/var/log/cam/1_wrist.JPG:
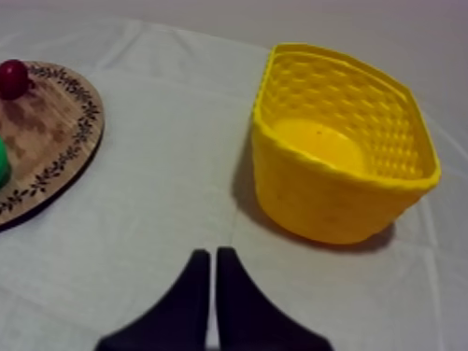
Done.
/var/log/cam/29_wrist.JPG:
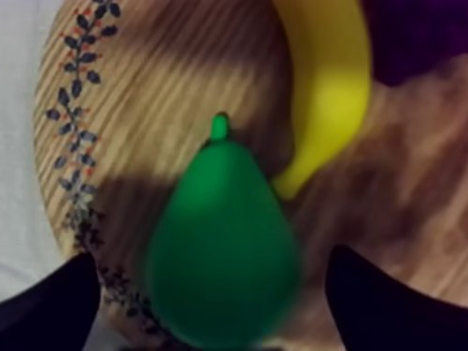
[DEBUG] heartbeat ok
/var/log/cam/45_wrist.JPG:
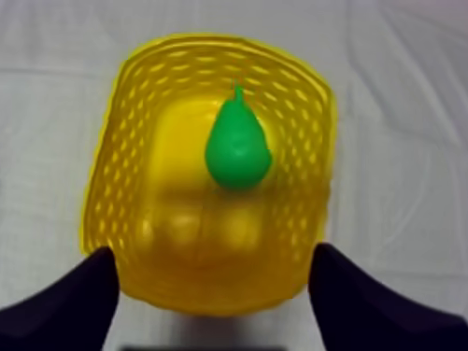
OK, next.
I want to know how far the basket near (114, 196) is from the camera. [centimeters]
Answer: 28.2 centimetres
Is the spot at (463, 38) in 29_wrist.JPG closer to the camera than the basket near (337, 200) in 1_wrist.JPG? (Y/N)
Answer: Y
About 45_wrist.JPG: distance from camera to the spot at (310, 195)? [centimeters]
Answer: 29.0 centimetres
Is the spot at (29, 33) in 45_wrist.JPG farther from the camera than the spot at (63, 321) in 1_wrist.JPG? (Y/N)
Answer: Y
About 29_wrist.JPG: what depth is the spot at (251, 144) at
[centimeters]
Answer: 16.0 centimetres
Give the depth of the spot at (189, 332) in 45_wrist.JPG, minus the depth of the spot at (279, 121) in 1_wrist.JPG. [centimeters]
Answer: -11.7 centimetres
